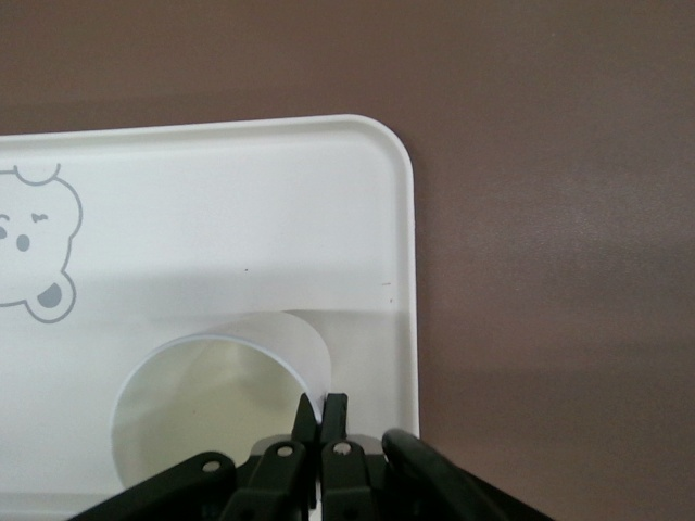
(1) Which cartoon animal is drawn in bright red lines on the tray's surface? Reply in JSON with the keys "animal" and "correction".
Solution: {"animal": "it looks like a bear", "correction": "the drawing is in grey lines, not bright red"}
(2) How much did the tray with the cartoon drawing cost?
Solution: The photo doesn't show what the tray cost, so I can't tell.
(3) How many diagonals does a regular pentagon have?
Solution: A regular pentagon has five diagonals.
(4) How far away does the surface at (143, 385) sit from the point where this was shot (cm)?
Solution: Roughly 15.7 cm.
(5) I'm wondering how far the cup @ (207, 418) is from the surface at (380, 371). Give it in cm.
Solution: Estimated: 8.7 cm.
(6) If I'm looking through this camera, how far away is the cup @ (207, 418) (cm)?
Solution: That's 18.9 cm.
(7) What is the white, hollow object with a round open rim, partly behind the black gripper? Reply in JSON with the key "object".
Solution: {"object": "cup"}
